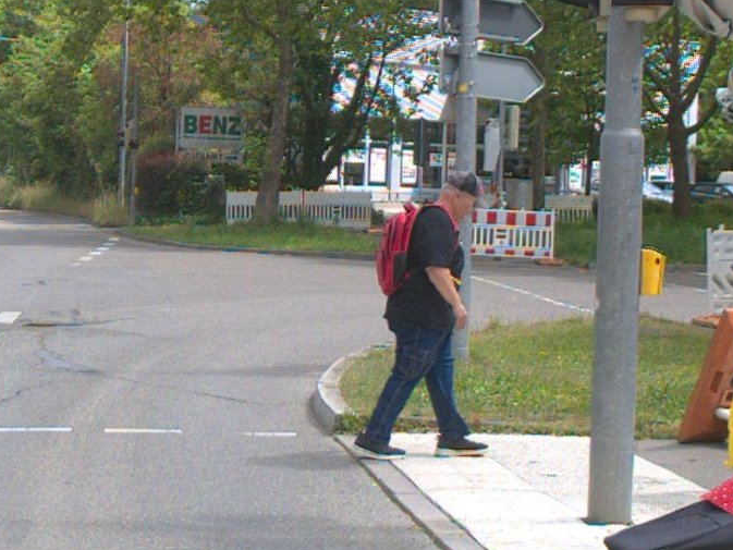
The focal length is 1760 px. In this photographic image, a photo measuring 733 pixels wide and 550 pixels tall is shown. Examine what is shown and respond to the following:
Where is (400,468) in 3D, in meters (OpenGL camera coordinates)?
(0.17, -0.99, -9.66)

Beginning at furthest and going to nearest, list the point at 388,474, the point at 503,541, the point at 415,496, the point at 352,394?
1. the point at 352,394
2. the point at 388,474
3. the point at 415,496
4. the point at 503,541

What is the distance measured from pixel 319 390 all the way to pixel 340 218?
3595 cm

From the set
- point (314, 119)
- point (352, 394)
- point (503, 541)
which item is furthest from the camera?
point (314, 119)

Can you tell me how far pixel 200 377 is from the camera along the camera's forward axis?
1384cm

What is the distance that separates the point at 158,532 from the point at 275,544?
21.5 inches

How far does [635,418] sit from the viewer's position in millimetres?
11545

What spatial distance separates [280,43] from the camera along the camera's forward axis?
46647 millimetres

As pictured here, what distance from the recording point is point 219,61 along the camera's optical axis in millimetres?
48634

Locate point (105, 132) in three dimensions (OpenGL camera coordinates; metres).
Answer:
(-8.71, 4.55, -58.28)

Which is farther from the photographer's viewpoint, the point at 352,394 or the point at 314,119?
the point at 314,119

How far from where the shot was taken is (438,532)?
8036 mm

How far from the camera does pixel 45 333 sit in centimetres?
1706

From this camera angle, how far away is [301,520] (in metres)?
8.30

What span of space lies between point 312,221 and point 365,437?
36102mm

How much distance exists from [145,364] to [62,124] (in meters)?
59.8

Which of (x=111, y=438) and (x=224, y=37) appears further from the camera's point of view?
(x=224, y=37)

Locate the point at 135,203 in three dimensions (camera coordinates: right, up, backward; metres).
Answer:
(-6.68, 1.97, -50.89)

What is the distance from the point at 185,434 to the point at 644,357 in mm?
5535

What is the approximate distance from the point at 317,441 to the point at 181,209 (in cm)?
4366

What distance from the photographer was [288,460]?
1003 centimetres

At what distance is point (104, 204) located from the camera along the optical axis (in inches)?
2438

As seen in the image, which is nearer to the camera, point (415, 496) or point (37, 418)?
point (415, 496)
